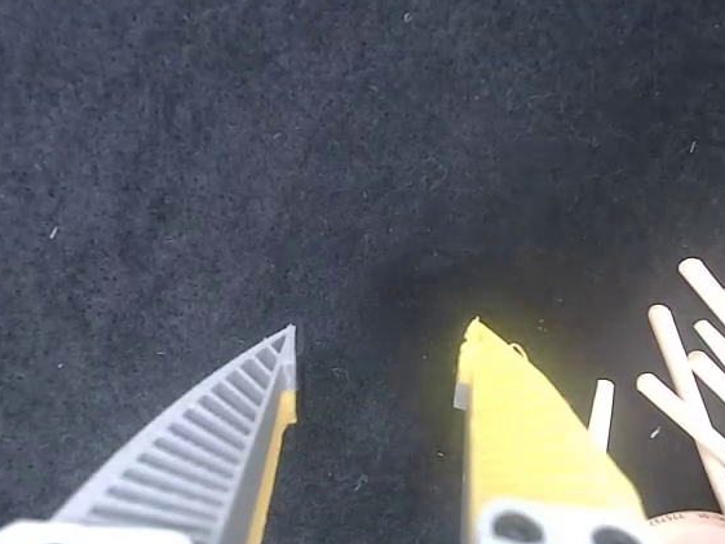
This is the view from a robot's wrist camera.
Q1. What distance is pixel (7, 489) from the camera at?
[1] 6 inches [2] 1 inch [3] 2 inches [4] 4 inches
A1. 1

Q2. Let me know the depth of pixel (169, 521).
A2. 3 inches.

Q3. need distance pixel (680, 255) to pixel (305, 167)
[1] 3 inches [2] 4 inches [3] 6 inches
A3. 2

